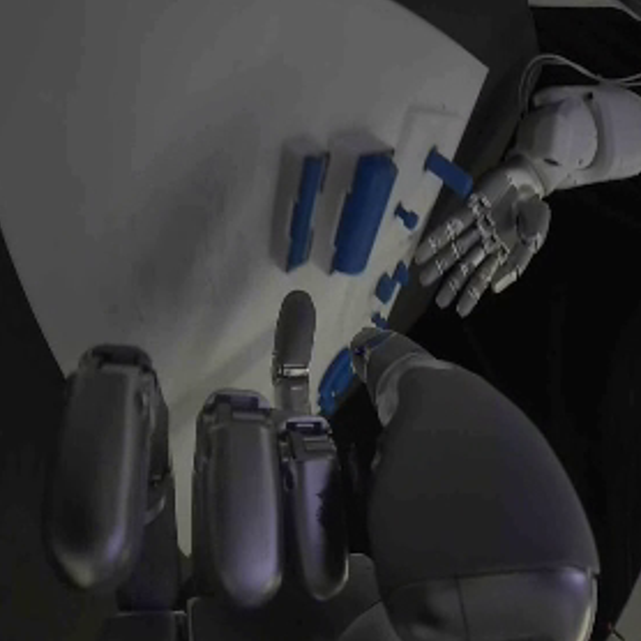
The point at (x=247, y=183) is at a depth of 132 mm.
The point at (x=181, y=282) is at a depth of 132 mm.
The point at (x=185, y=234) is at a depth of 121 mm.
